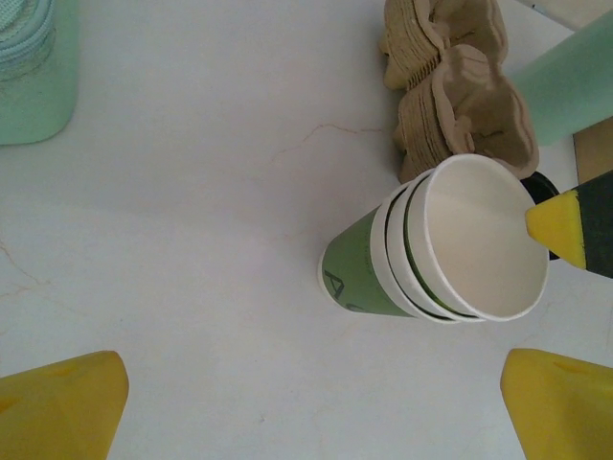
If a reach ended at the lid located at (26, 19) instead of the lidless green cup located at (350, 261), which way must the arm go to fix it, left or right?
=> Right
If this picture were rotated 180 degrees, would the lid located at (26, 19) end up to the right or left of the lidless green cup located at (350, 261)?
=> Right
